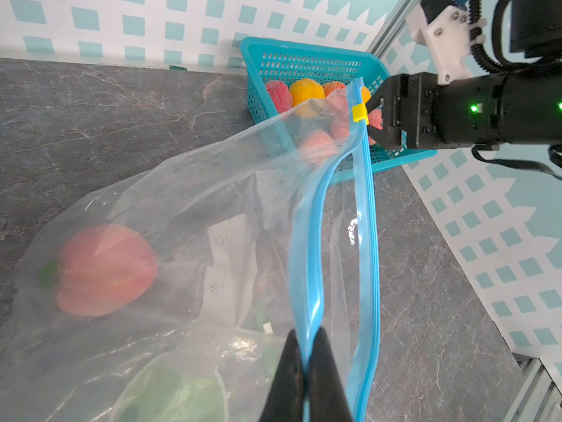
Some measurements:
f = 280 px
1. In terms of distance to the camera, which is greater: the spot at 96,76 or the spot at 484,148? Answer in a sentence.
Looking at the spot at 96,76 and the spot at 484,148, the one further back is the spot at 96,76.
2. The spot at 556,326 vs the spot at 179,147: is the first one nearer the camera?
No
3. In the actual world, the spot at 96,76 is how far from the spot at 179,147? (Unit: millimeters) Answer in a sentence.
The real-world distance between the spot at 96,76 and the spot at 179,147 is approximately 153 mm.
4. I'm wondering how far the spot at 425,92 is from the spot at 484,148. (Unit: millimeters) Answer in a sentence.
Taking depth into account, the spot at 484,148 and the spot at 425,92 are 68 mm apart.
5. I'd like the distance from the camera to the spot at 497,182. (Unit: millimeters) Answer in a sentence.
In camera coordinates, the spot at 497,182 has a depth of 524 mm.
